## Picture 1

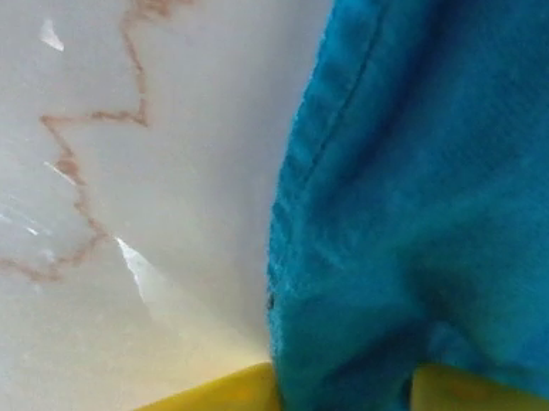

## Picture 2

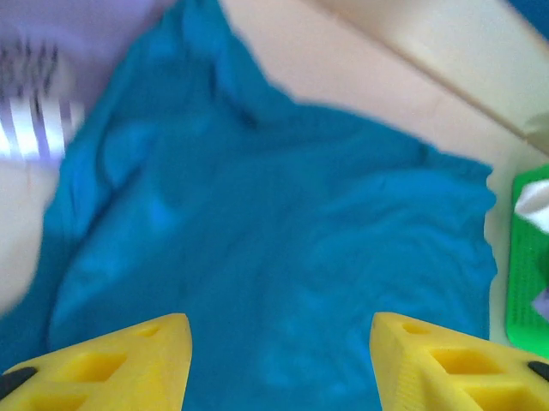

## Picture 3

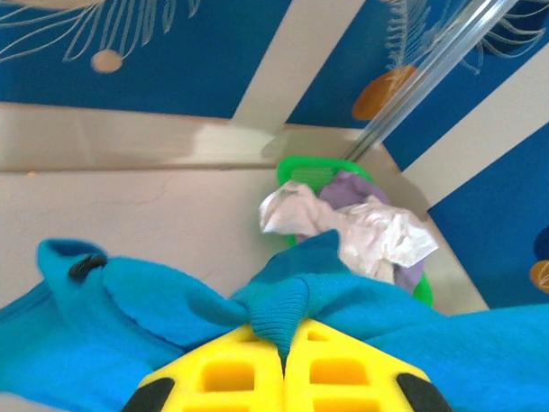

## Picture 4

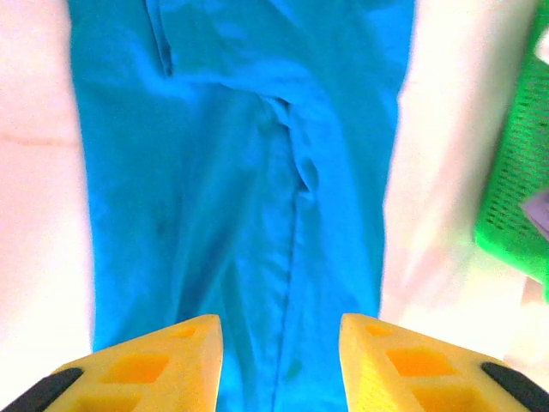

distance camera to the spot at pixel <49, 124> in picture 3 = 52 cm
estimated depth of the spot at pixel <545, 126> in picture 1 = 6 cm
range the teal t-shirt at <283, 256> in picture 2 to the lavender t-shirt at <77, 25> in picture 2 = 26 cm
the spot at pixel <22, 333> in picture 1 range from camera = 8 cm
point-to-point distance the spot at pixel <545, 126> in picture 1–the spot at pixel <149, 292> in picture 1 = 6 cm
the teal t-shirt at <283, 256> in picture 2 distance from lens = 35 cm
